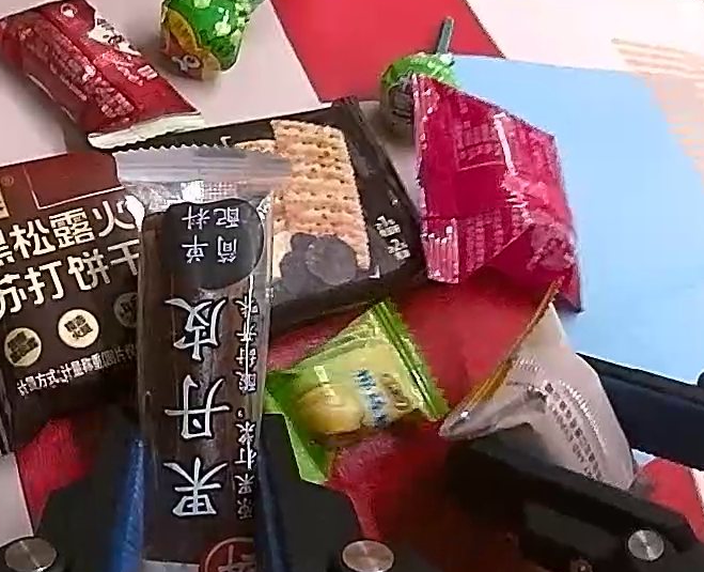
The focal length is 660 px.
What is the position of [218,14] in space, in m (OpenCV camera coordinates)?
(-0.033, -0.072, 0.161)

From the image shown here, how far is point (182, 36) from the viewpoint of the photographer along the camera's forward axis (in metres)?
0.161

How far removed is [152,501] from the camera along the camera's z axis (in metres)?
0.102

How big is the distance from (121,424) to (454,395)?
8.8 cm

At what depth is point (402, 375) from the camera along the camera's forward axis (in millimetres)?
149

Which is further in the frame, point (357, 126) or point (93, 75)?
point (357, 126)

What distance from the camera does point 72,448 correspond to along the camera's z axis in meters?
0.120

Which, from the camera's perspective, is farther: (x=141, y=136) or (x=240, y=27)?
(x=240, y=27)

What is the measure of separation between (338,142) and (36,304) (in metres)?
0.087

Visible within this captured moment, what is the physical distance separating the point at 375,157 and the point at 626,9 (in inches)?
10.58

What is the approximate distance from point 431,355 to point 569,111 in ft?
0.459

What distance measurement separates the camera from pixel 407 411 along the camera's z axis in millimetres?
146

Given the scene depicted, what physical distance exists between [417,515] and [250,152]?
93mm

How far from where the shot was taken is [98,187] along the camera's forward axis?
13.1cm

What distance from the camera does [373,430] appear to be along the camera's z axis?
0.469 ft

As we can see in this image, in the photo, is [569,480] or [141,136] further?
[141,136]

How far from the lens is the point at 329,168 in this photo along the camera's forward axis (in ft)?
0.527

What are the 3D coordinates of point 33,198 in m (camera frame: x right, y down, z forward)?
(-0.065, -0.018, 0.123)

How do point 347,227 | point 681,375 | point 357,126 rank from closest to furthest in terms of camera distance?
1. point 347,227
2. point 357,126
3. point 681,375

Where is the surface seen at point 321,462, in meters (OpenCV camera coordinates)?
(-0.006, 0.038, 0.138)

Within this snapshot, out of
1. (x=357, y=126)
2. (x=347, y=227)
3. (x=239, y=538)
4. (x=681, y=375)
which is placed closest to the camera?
(x=239, y=538)

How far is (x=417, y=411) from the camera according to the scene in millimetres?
149

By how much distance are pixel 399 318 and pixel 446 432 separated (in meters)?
0.035
